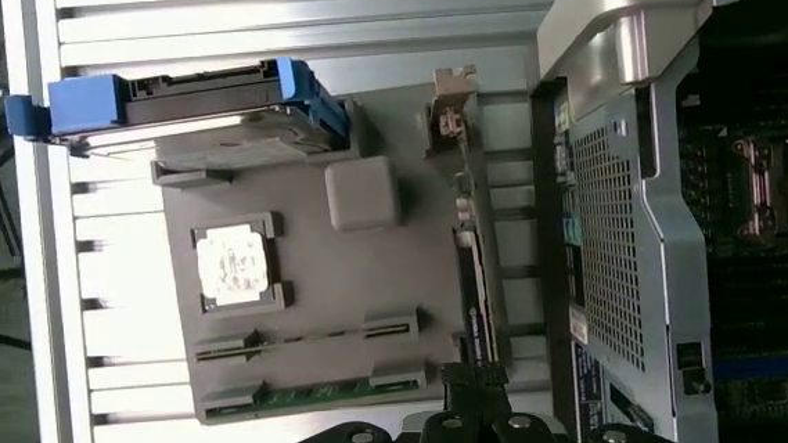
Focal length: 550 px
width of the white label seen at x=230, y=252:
4.5 centimetres
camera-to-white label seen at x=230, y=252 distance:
34.8 centimetres
